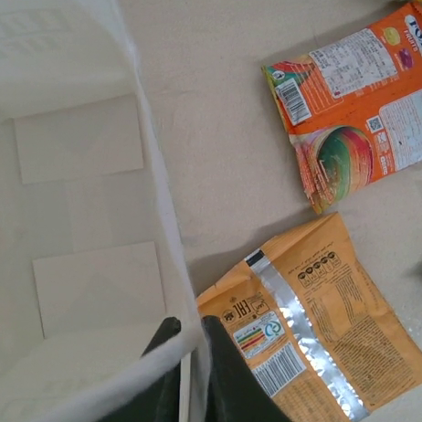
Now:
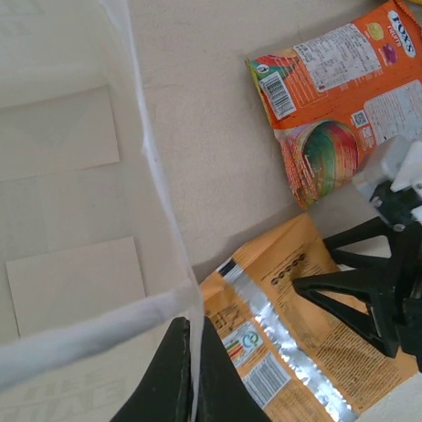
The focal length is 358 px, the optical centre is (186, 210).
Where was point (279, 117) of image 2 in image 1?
[294, 123]
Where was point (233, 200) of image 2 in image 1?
[249, 204]
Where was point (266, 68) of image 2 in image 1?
[282, 74]
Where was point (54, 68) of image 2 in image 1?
[76, 77]
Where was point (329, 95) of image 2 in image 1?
[344, 101]
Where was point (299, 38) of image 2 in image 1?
[315, 44]
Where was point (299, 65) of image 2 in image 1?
[314, 71]
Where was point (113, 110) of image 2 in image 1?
[133, 117]
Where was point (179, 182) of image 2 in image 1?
[196, 186]
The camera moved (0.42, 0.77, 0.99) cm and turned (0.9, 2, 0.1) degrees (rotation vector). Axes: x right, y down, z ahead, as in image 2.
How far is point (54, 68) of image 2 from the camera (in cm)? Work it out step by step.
Same point in image 1: (76, 77)
Lens distortion: small
Without the rotation = (76, 77) rotated by (-0.9, -2, -0.1) degrees = (63, 82)
Disparity in y = 82 - 68 = 14 px
Pixels from centre = 82 - 210 = -128 px
Depth = (focal length * move down - pixels from centre * move ahead) / disparity = (358 * 0.77 - (-128) * 0.99) / 14 = (275.66 - (-126.72)) / 14 = 402.38 / 14 = 28.7 cm
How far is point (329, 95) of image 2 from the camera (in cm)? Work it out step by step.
Same point in image 1: (344, 101)
Lens distortion: small
Without the rotation = (344, 101) rotated by (-0.9, -2, -0.1) degrees = (328, 108)
Disparity in y = 108 - 95 = 13 px
Pixels from centre = 108 - 210 = -102 px
Depth = (focal length * move down - pixels from centre * move ahead) / disparity = (358 * 0.77 - (-102) * 0.99) / 13 = (275.66 - (-100.98)) / 13 = 376.64 / 13 = 29.0 cm
